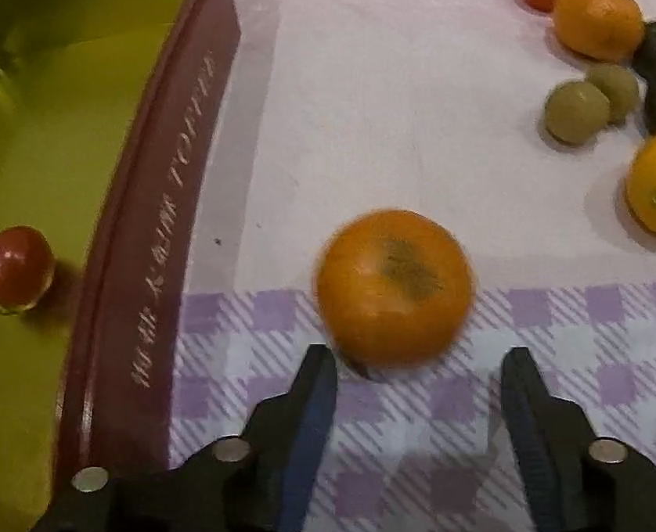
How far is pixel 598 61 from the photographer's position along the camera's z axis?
18.0 centimetres

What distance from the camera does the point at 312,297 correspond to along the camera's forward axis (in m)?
0.144

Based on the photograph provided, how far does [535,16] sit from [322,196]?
14.7cm

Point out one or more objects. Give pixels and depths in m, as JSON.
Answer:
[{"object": "toffee tin", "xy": [156, 250], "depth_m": 0.131}]

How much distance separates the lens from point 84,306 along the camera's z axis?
9.5 cm

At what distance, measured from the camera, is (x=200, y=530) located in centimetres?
6.4

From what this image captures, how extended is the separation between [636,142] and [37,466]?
249 millimetres

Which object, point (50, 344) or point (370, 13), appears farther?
point (370, 13)

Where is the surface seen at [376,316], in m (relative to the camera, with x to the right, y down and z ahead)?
(0.011, 0.012, 0.110)

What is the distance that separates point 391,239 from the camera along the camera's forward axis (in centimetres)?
11.5

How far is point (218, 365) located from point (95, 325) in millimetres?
47

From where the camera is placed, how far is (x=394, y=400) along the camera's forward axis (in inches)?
5.07

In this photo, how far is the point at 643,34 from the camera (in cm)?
16.2

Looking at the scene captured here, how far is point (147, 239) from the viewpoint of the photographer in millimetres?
126

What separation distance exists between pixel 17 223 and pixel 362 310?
15.1 cm

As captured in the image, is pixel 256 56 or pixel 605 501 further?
pixel 256 56

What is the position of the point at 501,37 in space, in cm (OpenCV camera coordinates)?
(7.6, -10.4, 19.1)

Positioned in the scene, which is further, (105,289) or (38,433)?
(38,433)
